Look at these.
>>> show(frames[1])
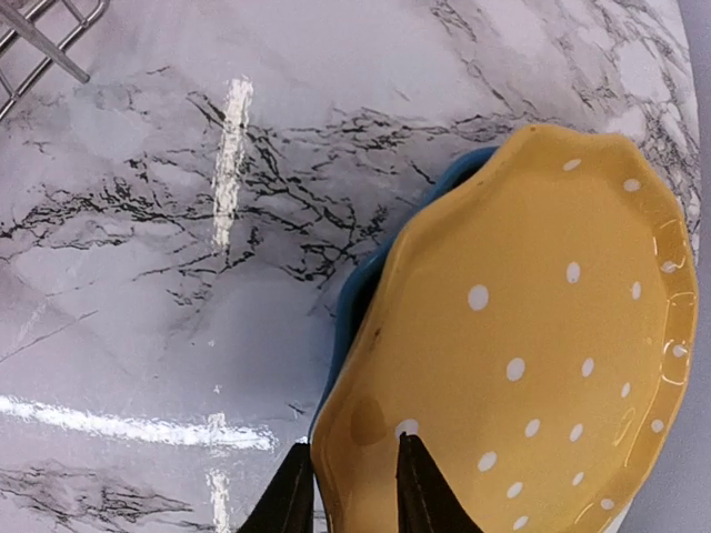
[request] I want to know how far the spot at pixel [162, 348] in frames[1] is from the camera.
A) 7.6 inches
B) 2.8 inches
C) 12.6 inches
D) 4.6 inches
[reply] D) 4.6 inches
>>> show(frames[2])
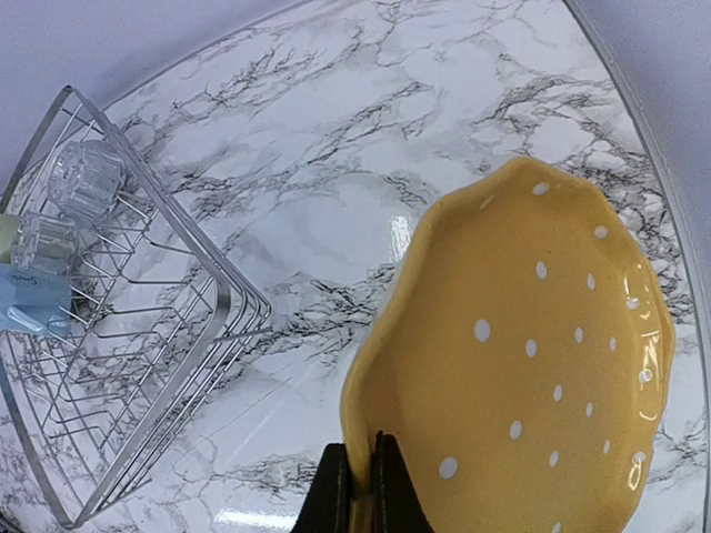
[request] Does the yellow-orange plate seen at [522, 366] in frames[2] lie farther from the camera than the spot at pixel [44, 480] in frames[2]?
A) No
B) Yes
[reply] A) No
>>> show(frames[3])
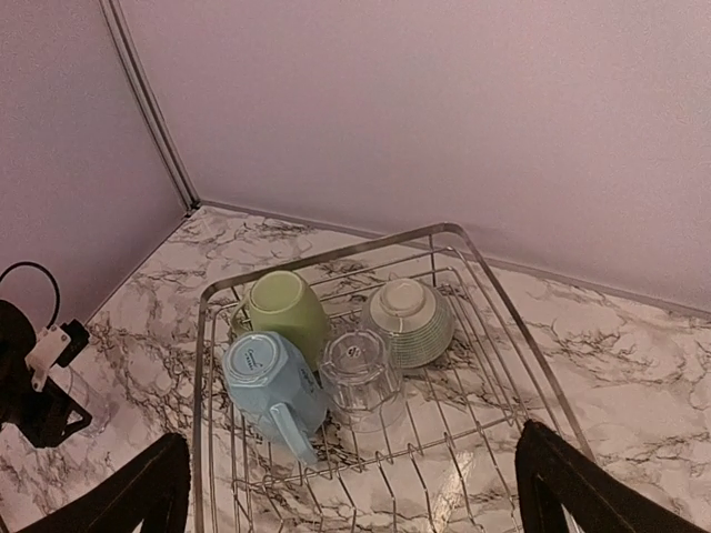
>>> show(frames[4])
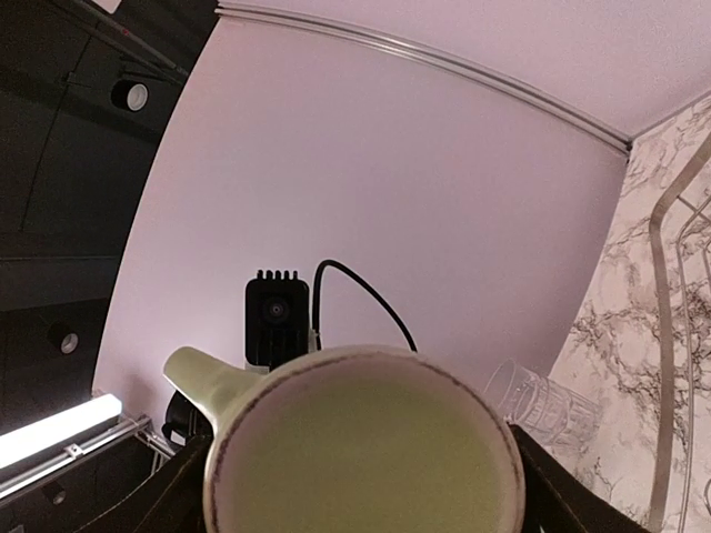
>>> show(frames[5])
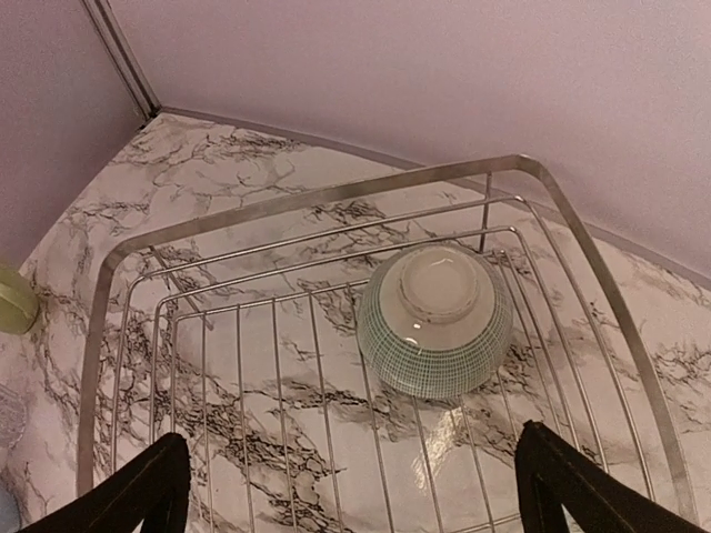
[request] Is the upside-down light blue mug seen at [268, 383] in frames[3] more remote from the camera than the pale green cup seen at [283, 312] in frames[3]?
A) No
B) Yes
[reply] A) No
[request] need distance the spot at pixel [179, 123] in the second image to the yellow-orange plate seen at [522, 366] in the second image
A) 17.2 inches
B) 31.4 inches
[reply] A) 17.2 inches
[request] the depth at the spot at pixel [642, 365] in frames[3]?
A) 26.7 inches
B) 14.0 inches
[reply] B) 14.0 inches
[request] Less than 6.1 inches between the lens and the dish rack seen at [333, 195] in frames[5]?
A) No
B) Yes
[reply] A) No
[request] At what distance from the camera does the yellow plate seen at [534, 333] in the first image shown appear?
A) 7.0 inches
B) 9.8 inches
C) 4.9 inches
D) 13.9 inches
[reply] C) 4.9 inches
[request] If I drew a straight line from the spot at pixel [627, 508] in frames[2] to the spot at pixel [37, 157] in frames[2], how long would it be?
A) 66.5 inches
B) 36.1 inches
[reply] B) 36.1 inches
